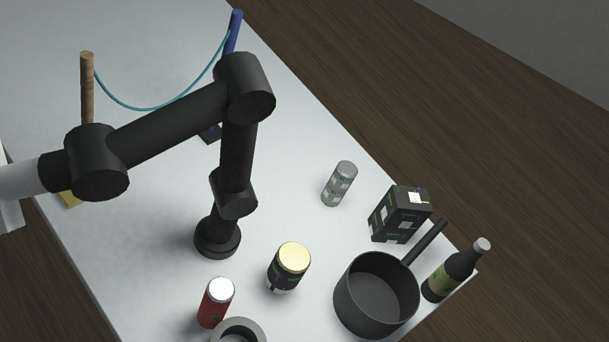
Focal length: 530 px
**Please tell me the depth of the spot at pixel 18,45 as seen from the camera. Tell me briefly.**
Estimated at 1.368 metres.

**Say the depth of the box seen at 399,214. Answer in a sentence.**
It's roughly 1.232 metres from the lens.

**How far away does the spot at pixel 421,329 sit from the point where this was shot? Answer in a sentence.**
The depth is 2.168 metres.

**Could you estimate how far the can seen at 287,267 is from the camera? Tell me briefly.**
Looks like 1.078 metres.

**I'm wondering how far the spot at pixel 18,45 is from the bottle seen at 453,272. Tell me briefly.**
Looks like 1.206 metres.

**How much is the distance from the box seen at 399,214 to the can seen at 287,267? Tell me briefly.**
Close to 0.312 metres.

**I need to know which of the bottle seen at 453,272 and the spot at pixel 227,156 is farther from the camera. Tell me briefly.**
Farther: the bottle seen at 453,272

